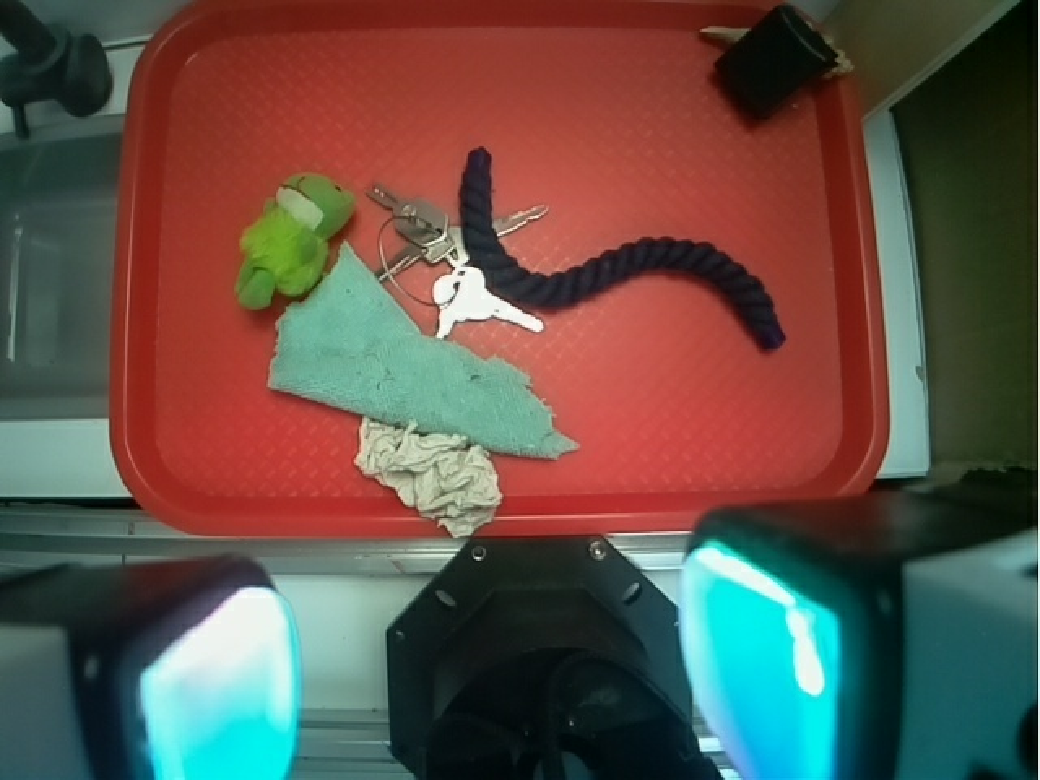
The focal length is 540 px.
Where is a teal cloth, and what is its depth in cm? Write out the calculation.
Position in the image: (405, 369)
Opposite edges: (292, 304), (496, 452)
Size in the image = √((496 − 292)² + (452 − 304)²) = 252 px
Physical size ≈ 12.9 cm
Depth = focal length × physical size ÷ size in the image = 540 × 12.9 ÷ 252 = 27.6 cm
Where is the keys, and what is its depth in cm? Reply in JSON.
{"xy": [454, 275], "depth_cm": 27.9}
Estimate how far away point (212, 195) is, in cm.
28.3
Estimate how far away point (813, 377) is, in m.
0.288
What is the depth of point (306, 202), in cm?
25.4
